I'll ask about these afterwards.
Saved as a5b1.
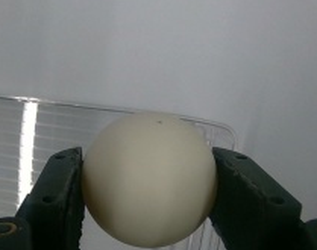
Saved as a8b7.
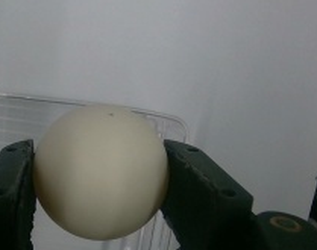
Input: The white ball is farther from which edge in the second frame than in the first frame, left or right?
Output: Right
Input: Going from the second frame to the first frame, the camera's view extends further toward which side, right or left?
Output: Left
